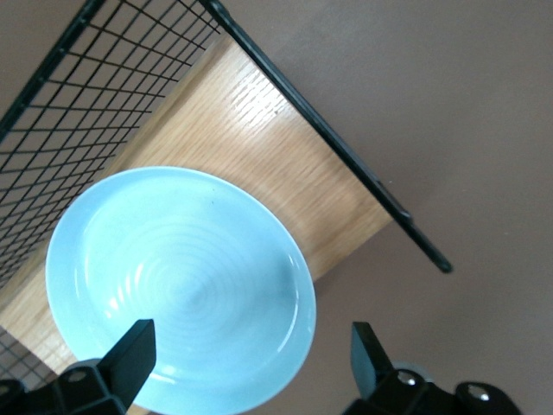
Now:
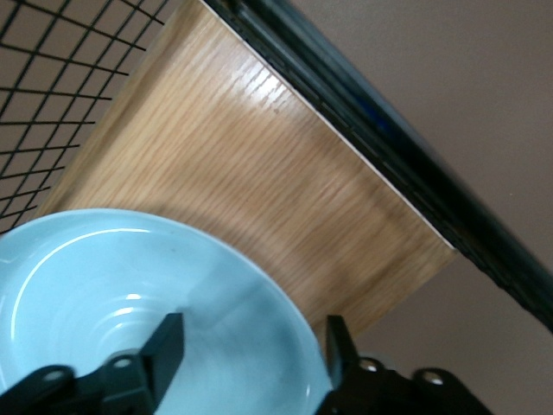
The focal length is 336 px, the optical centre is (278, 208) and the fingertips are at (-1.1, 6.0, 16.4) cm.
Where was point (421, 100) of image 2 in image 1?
[394, 110]
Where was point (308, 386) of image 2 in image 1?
[297, 307]
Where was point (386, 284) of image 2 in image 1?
[345, 236]
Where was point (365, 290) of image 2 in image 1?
[330, 239]
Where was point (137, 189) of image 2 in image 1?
[177, 159]
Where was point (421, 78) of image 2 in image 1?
[395, 92]
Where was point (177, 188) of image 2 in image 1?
[205, 160]
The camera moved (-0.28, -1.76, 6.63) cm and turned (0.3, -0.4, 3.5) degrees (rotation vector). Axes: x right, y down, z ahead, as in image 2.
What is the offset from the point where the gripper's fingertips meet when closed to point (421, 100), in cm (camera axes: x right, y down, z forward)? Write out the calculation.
In image 1: (394, 110)
Lens distortion: small
Corrected for the turn = (394, 110) rotated by (-0.3, 0.4, -3.5) degrees = (390, 105)
Parallax in x = 390 - 421 = -31 px
Pixels from centre = 390 - 278 = 112 px
Depth = (focal length * move right - pixels from centre * move ahead) / parallax = (336 * (-0.28) - 112 * 6.63) / (-31) = (-94.08 - 742.56) / (-31) = -836.64 / (-31) = 27.0 cm
Right of the camera ~ 11.6 cm
Down from the camera ~ -8.8 cm
From the fingertips = (right, down, depth) - fingertips = (11.6, -8.8, 27.0) - (-1.1, 6.0, 16.4) = (12.7, -14.8, 10.6) cm
Is that point where the fingertips would close? no
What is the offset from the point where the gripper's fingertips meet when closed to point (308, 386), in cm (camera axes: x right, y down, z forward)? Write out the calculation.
In image 1: (297, 307)
Lens distortion: small
Corrected for the turn = (297, 307) rotated by (-0.3, 0.4, -3.5) degrees = (305, 308)
Parallax in y = 308 - 386 = -78 px
Pixels from centre = 308 - 208 = 100 px
Depth = (focal length * move down - pixels from centre * move ahead) / parallax = (336 * (-1.76) - 100 * 6.63) / (-78) = (-591.36 - 663) / (-78) = -1254.36 / (-78) = 16.1 cm
Right of the camera = (x - centre x) * depth / focal length = (308 - 278) * 16.1 / 336 = 1.4 cm
Down from the camera = (y - centre y) * depth / focal length = (386 - 208) * 16.1 / 336 = 8.5 cm
From the fingertips = (right, down, depth) - fingertips = (1.4, 8.5, 16.1) - (-1.1, 6.0, 16.4) = (2.5, 2.5, -0.3) cm
Is that point where the fingertips would close? no
